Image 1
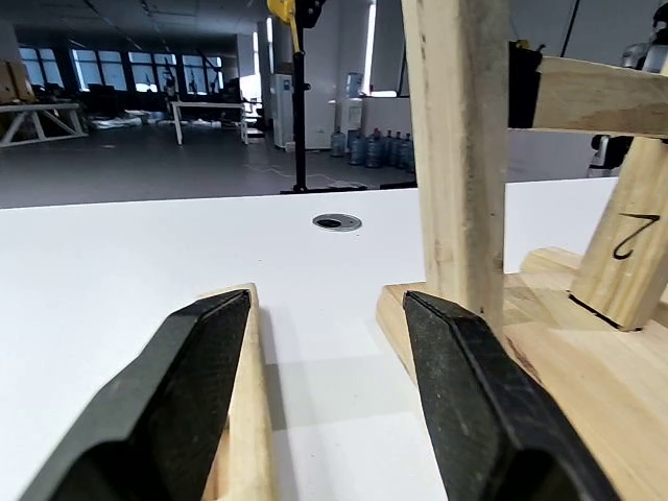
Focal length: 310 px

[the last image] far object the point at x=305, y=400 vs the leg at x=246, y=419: the point at x=305, y=400
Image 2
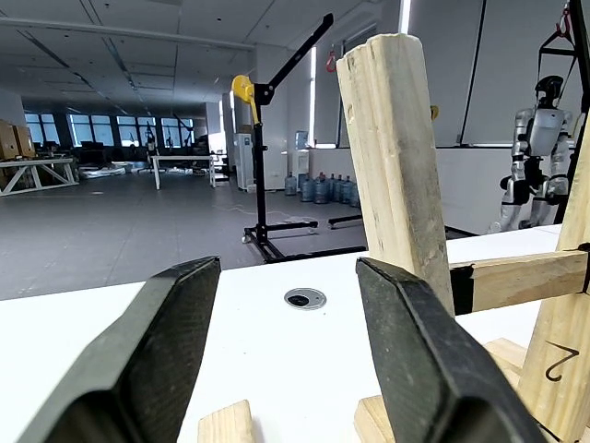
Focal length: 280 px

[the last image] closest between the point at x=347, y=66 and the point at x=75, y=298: the point at x=347, y=66
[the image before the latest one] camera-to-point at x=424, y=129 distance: 0.124 m
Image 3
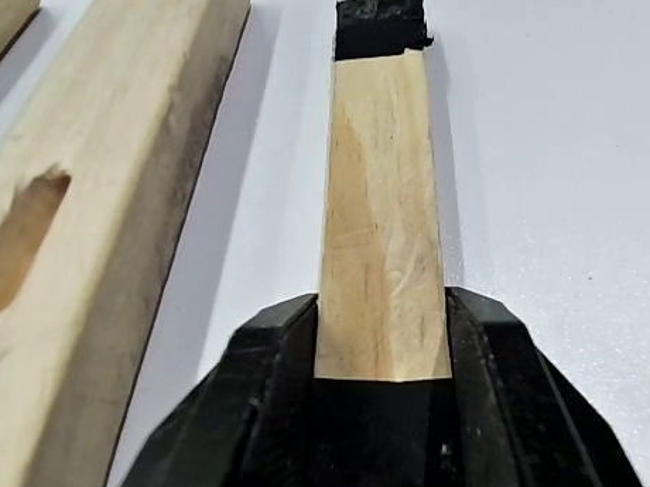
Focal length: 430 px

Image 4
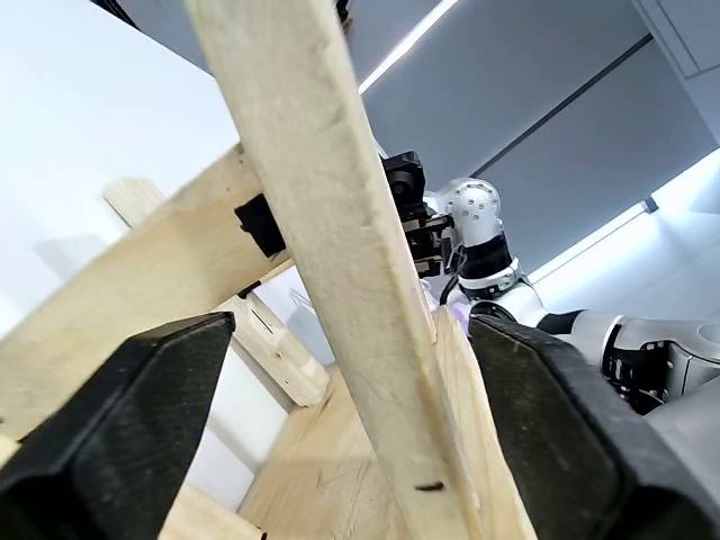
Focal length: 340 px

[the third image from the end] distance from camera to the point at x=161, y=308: 0.062 m
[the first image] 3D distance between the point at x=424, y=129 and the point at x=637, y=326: 0.162 m
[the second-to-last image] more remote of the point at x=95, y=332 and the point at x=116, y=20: the point at x=116, y=20
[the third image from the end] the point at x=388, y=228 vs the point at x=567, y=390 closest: the point at x=388, y=228
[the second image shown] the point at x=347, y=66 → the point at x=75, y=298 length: 0.436 m
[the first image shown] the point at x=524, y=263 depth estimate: 0.271 m
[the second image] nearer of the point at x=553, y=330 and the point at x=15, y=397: the point at x=553, y=330
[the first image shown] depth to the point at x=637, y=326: 0.172 m
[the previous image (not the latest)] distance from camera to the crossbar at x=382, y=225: 0.108 m
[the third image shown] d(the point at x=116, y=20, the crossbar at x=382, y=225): 0.124 m
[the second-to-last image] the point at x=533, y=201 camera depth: 0.120 m
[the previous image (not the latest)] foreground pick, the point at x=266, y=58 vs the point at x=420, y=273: the point at x=420, y=273
